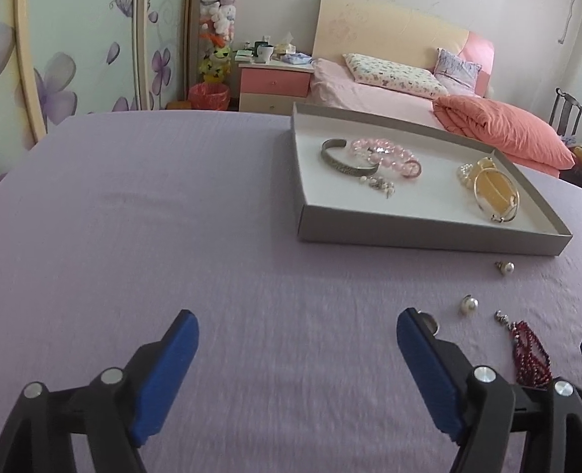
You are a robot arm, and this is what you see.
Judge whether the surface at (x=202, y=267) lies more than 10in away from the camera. no
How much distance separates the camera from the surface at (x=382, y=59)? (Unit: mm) 1872
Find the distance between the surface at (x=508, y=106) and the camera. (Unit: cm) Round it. 119
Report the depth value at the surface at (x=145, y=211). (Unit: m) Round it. 0.23
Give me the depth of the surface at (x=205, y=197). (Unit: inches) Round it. 10
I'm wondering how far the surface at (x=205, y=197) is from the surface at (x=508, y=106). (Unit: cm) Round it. 165
